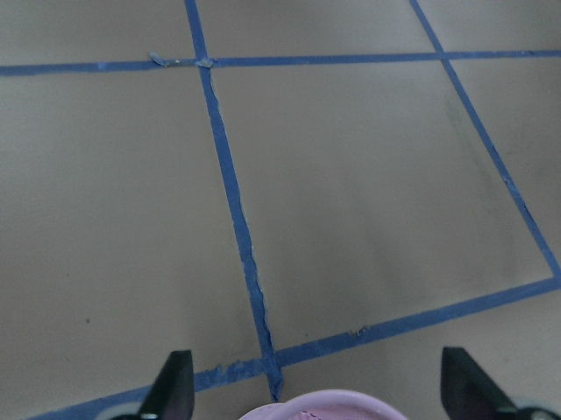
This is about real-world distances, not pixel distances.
<question>how far is it point (460, 329) to point (363, 18)</question>
<answer>30.8 centimetres</answer>
<question>Give me the range from the camera to point (510, 287).</question>
<answer>31.1 centimetres</answer>
<question>Depth-wise, point (363, 18) or point (460, 329): which comes first?</question>
<answer>point (460, 329)</answer>
<question>Point (510, 287) to point (191, 133), how far?</question>
<answer>27.1 centimetres</answer>
<question>Along the viewing direction, how far away is point (191, 133)?</question>
<answer>30.7 centimetres</answer>
<question>What's the depth of point (330, 365) in this frame?</question>
<answer>25.7 centimetres</answer>
<question>Point (509, 144) vs point (117, 314): is the first one nearer the camera?</question>
<answer>nope</answer>
